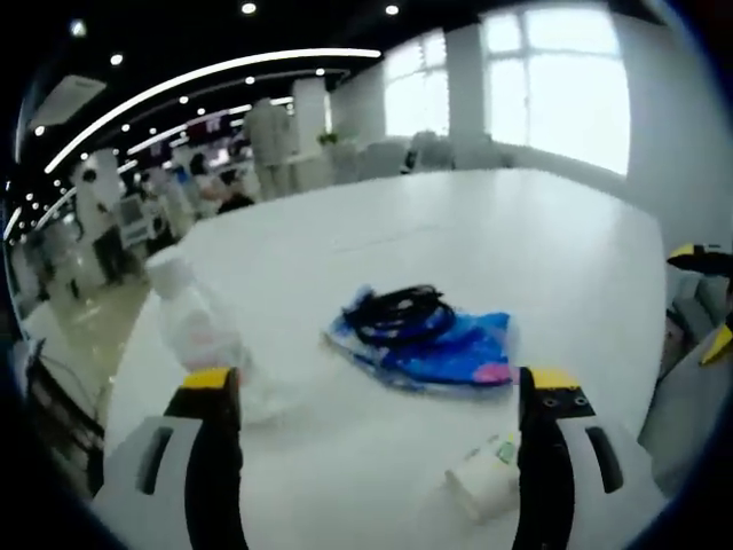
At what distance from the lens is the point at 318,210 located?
718 millimetres

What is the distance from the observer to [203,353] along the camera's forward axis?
0.428 ft

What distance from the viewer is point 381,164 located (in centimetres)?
152.1

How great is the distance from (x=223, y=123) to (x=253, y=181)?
39.19 inches

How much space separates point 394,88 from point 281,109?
2441 millimetres

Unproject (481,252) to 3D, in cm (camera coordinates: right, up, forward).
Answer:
(20.7, 3.4, 44.8)

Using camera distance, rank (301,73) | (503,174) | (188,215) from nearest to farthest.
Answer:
(503,174), (188,215), (301,73)

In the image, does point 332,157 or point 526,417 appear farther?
point 332,157

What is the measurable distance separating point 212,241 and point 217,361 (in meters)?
0.60

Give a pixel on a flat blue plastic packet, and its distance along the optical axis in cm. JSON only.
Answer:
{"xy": [441, 350], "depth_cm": 23.0}

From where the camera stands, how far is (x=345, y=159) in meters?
2.17

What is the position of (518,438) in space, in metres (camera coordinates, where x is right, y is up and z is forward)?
(0.130, -0.153, 0.154)

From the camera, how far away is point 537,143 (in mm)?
1868

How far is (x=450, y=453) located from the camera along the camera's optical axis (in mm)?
157

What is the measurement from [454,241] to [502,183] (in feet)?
2.47

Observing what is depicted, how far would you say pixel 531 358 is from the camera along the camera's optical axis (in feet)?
0.75

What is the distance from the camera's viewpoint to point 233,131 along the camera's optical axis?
2.25m

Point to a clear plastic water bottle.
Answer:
(195, 327)

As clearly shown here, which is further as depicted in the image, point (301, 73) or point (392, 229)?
point (301, 73)
